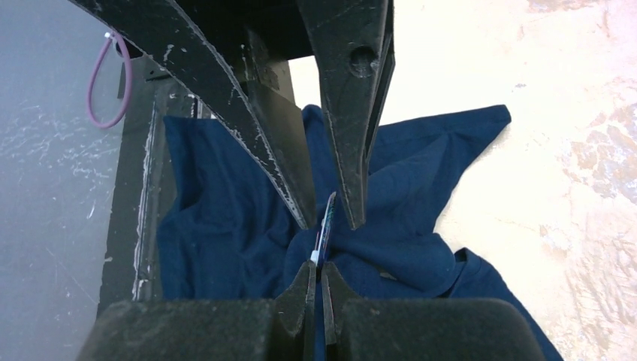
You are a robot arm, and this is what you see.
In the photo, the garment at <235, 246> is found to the left of the gripper.
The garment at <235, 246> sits 34 cm from the camera.
